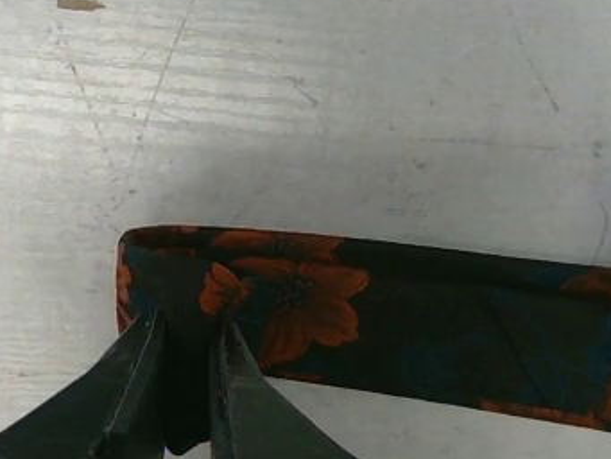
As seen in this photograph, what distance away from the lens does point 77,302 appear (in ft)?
0.62

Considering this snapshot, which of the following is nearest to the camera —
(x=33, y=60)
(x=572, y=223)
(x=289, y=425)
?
(x=289, y=425)

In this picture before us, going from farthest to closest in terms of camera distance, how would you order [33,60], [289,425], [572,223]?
[572,223] → [33,60] → [289,425]

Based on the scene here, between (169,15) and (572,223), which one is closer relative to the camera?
(169,15)

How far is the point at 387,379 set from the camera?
196 mm

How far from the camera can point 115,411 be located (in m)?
0.09

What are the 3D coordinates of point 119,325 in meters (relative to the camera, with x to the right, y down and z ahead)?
(-0.051, 0.026, 0.189)

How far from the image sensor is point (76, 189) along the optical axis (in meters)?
0.19

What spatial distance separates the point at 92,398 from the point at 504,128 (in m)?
0.15

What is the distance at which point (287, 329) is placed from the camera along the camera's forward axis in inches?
7.39

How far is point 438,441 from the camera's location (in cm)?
20.9

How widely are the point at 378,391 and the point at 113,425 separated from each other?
0.402 ft

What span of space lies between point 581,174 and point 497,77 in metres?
0.04

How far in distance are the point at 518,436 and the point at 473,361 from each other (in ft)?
0.11

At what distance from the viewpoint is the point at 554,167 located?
0.673ft

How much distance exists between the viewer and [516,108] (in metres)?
0.20

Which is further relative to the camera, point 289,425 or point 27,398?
point 27,398

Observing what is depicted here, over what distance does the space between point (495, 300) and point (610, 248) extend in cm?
4.2

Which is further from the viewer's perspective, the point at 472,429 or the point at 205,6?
the point at 472,429

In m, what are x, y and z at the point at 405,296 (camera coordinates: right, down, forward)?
(0.026, 0.018, 0.190)

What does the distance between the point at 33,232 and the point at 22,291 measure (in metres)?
0.02

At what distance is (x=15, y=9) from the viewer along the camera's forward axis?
180mm

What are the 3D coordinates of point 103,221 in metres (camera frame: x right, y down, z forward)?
(-0.056, -0.002, 0.189)
